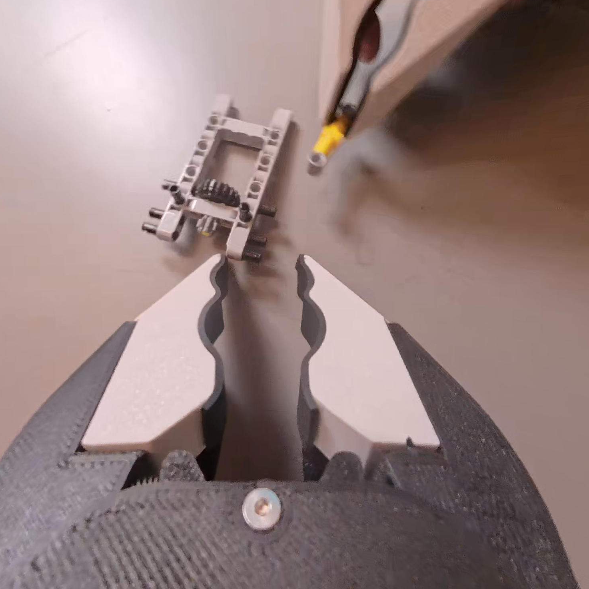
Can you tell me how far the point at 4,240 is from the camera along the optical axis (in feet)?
0.49

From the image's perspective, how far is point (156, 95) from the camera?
0.17m

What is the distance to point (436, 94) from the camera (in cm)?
18.0

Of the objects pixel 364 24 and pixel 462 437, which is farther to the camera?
pixel 364 24

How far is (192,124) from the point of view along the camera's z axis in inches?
6.60

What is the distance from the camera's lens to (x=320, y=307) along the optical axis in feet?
0.34

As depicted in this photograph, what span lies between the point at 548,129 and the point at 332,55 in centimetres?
12.7

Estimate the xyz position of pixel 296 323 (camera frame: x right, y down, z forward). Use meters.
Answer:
(0.000, 0.013, 0.153)

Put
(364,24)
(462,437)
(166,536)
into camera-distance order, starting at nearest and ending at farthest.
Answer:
(166,536), (462,437), (364,24)

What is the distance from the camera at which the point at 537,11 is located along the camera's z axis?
19.4 cm

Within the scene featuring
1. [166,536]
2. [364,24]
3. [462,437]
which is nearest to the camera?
[166,536]

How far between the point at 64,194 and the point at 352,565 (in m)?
0.19

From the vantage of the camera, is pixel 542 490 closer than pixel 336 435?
No

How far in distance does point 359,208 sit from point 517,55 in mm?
128

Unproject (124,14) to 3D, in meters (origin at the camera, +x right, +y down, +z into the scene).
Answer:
(-0.101, -0.166, 0.177)

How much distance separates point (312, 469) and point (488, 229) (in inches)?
5.54

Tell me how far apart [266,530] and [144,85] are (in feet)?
0.69

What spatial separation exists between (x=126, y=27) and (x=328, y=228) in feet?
0.55

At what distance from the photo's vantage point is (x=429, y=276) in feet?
0.53

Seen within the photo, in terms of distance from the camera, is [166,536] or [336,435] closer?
[166,536]

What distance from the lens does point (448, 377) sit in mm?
82

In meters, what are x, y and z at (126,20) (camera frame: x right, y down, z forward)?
(-0.100, -0.162, 0.177)

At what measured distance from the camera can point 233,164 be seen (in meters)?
0.17
